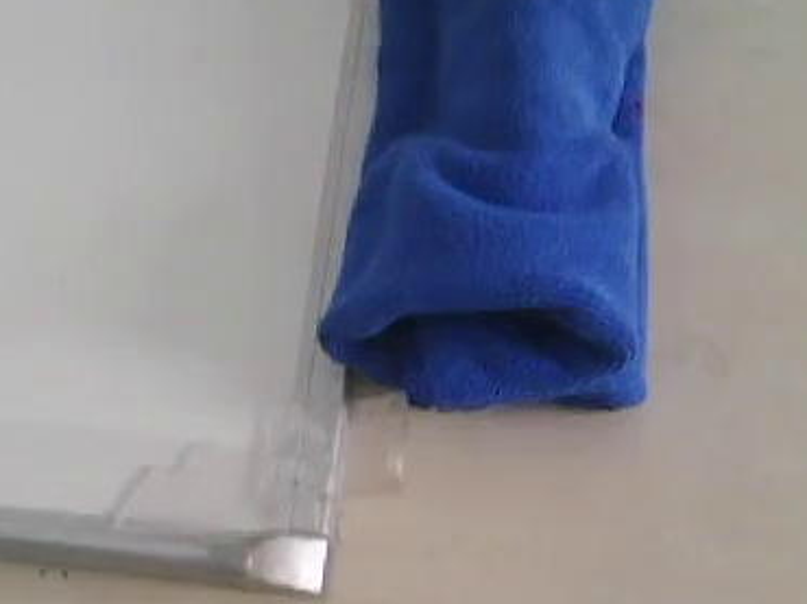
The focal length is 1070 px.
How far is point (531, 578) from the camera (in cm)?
27.9
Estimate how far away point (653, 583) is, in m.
0.27
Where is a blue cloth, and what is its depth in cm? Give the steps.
Position in the image: (511, 195)
Endpoints: (361, 186), (646, 196)
Apparent size = sqrt((646 - 361)**2 + (196 - 186)**2) = 285 px
Physical size ~ 7.5 cm
Depth = focal length * physical size / apparent size = 1070 * 7.5 / 285 = 28.2 cm
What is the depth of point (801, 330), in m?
0.28
